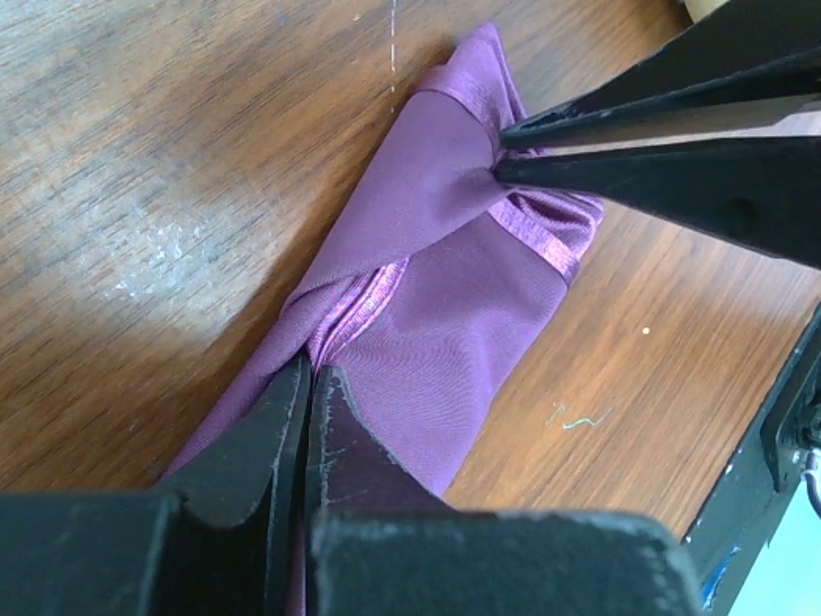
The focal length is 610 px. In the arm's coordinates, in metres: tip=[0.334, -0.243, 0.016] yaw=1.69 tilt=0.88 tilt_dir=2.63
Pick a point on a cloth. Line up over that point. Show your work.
Cloth: at (442, 270)
Spot straight below the gripper: (294, 367)
Offset right in the image ≈ 0.043 m
Offset up in the image ≈ 0.022 m
Image right, in the arm's axes = (cos(yaw), sin(yaw)) = (cos(1.69), sin(1.69)) = (-0.119, 0.993)
Image up, in the arm's axes = (-sin(yaw), cos(yaw)) = (-0.993, -0.119)
Move = offset right × image right + offset up × image up = 0.043 × (-0.119, 0.993) + 0.022 × (-0.993, -0.119) = (-0.027, 0.040) m
Goal = tip + move = (0.334, -0.243) + (-0.027, 0.040) = (0.307, -0.203) m
Distance to move = √((-0.027)² + 0.040²) = 0.048 m
Lined up to begin with (within 0.02 m)? 0.048 ≥ 0.02, so no
